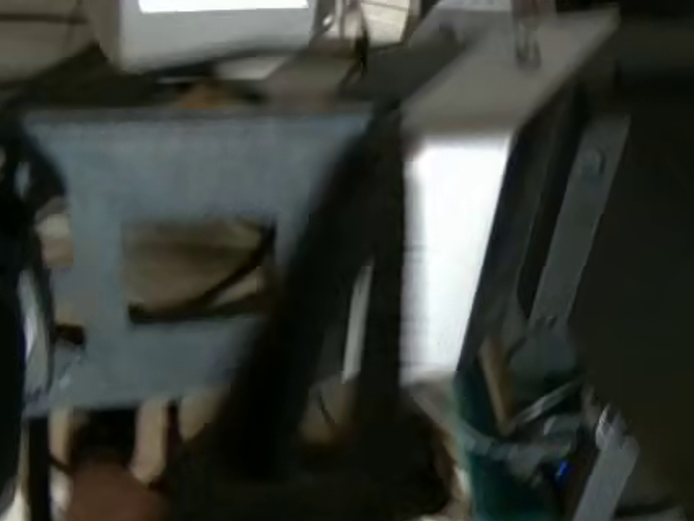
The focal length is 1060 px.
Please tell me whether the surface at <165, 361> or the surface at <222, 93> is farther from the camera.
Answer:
surface at <165, 361>
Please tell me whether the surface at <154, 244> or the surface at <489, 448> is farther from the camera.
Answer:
surface at <489, 448>
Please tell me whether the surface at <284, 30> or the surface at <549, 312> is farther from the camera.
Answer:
surface at <284, 30>
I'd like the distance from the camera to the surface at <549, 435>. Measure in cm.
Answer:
52
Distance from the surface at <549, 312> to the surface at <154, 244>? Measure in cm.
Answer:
17
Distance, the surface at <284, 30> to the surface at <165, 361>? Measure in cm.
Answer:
49
